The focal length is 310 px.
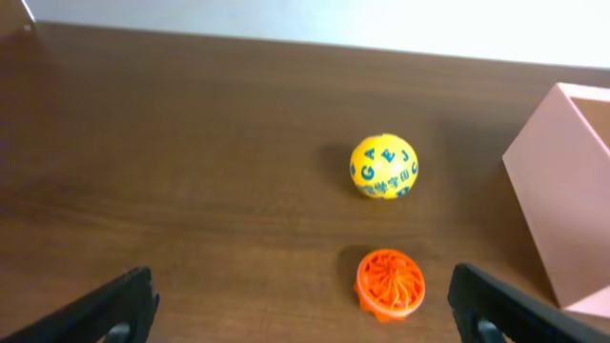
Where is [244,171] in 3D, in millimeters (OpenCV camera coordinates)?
(-68, -1, 341)

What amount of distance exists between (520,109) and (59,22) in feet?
2.684

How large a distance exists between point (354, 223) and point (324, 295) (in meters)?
0.078

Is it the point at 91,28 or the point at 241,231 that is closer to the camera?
the point at 241,231

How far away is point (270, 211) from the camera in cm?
30.8

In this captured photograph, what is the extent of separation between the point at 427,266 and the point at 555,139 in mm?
175

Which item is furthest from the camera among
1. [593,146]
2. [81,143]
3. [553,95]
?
[81,143]

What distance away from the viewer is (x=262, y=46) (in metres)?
0.550

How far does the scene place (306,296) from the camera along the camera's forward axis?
9.90 inches

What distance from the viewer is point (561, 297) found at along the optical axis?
0.840 feet

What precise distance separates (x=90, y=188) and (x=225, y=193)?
0.139 meters

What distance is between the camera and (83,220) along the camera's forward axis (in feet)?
0.946

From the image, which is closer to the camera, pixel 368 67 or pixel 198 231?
pixel 198 231

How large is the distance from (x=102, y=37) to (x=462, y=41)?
64.3 cm

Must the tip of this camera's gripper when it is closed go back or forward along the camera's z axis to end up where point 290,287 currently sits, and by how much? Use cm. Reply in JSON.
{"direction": "forward", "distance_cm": 16.0}

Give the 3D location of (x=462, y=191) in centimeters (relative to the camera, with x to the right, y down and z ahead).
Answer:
(17.2, 2.0, 33.9)

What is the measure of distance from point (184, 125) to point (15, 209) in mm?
184

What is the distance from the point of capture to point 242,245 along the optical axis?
0.920ft

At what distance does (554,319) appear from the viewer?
0.200 ft

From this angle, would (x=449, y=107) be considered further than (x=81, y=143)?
Yes

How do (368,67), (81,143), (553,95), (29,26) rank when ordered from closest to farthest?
(553,95)
(81,143)
(368,67)
(29,26)

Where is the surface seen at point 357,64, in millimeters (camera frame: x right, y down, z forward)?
(87, -183, 522)

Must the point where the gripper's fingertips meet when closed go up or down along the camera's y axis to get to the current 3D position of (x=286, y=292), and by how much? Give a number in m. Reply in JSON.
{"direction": "down", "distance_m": 0.064}

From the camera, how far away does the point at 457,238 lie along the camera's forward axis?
296mm

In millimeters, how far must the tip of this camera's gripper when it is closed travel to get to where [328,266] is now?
183

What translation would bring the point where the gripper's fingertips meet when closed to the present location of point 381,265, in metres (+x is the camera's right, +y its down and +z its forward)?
(0.061, 0.041, 0.153)

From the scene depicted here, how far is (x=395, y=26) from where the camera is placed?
1.773ft
